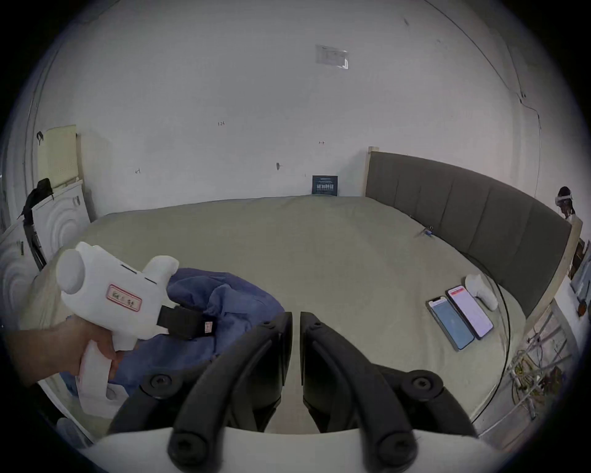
point (x=307, y=213) range from camera (meters) = 0.744
distance camera to point (x=268, y=111) (meters) = 0.838
camera-nearest of point (x=267, y=250) and point (x=356, y=338) = point (x=356, y=338)
camera depth of point (x=420, y=319) (meters) = 0.269
depth order point (x=211, y=239) vs point (x=339, y=125) - farther = point (x=339, y=125)
